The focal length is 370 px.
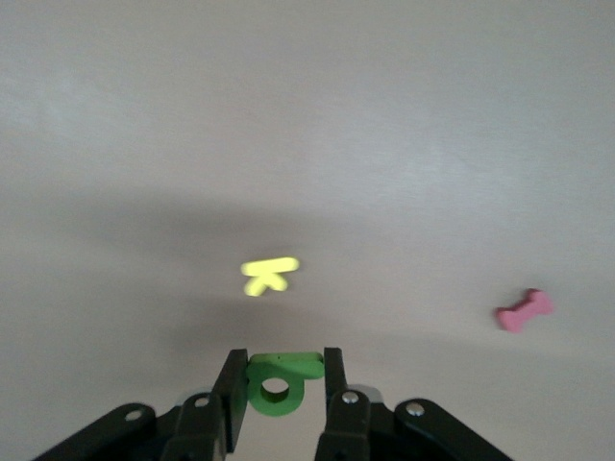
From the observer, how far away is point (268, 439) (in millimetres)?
256

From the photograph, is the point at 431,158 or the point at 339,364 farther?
the point at 431,158

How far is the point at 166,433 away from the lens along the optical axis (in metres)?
0.107

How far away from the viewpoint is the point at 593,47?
0.739 ft

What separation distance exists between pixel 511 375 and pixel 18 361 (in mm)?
337

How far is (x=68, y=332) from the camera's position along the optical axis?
0.252 m

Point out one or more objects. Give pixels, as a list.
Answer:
- green letter (277, 388)

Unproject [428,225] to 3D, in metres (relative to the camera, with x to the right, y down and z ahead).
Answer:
(0.076, -0.004, 0.239)

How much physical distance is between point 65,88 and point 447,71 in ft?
0.792

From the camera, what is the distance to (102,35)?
0.231m

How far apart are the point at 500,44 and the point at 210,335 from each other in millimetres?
262

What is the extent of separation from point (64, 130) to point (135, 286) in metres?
0.111

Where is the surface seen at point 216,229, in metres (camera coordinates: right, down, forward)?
(-0.060, -0.002, 0.242)

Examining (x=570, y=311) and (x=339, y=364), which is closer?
(x=339, y=364)

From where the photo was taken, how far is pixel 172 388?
0.833 feet

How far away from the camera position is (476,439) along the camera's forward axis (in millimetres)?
95

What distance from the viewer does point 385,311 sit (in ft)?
0.806
